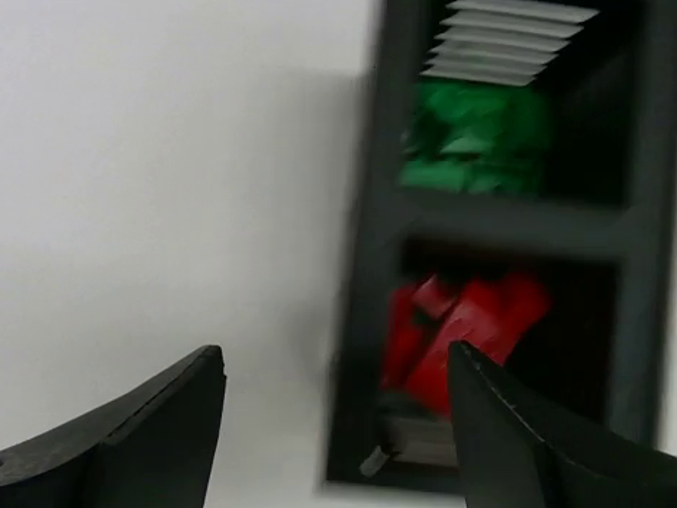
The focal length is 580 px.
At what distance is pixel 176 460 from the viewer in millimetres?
107

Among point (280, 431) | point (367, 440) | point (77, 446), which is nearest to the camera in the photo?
point (77, 446)

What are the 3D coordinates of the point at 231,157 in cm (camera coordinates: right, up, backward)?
(-5.8, 5.3, -31.8)

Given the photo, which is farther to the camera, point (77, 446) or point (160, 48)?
point (160, 48)

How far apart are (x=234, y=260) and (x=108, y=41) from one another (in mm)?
140

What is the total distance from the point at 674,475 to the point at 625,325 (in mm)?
133

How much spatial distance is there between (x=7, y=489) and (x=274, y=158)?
0.269m

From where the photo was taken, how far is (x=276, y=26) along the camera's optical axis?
324 millimetres

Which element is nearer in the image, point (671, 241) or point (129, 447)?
point (129, 447)

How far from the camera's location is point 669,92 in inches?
7.45

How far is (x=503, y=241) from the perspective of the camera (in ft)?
0.606

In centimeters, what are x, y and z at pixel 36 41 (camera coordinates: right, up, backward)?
(-16.6, 11.7, -32.3)

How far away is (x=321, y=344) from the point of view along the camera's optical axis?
311 millimetres

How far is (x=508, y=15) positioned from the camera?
21.6cm

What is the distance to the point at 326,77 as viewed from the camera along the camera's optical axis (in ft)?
1.056

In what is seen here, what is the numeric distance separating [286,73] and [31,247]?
16.8cm

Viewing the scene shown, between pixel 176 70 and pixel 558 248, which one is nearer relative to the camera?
pixel 558 248

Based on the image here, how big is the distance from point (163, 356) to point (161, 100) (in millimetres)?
140

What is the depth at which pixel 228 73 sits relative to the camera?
32.2 cm

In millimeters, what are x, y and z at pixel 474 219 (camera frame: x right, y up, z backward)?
(44, 11, -185)

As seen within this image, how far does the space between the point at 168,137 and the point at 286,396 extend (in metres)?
0.156

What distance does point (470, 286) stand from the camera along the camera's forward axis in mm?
253

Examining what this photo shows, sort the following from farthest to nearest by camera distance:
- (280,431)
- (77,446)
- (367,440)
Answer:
(280,431) → (367,440) → (77,446)
